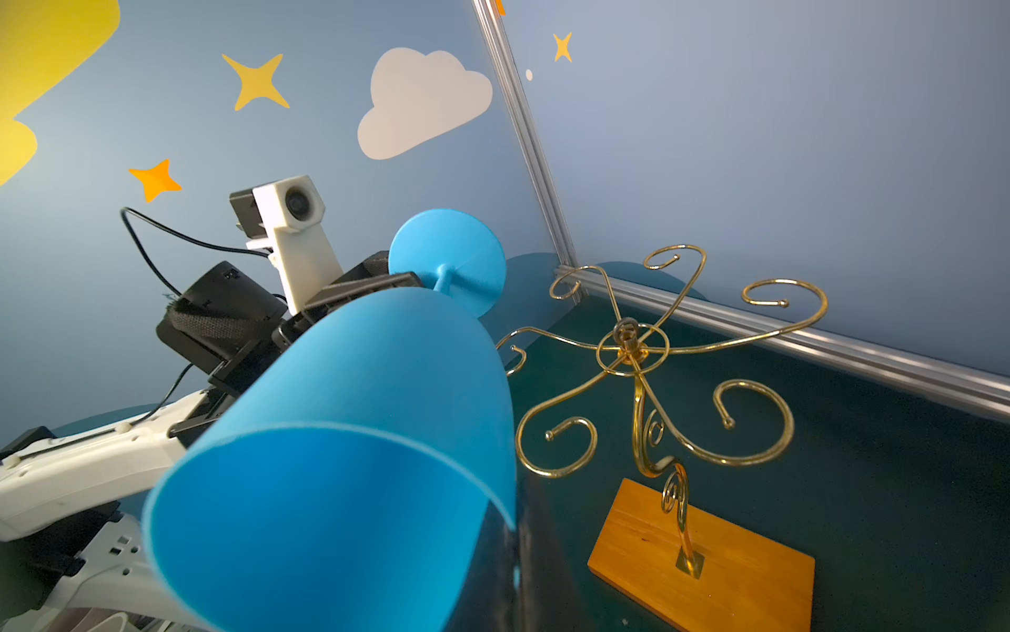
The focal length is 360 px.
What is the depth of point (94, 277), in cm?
53.8
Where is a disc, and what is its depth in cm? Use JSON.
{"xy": [443, 246], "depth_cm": 21.5}
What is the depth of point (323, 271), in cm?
27.6
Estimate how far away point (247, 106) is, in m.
0.589
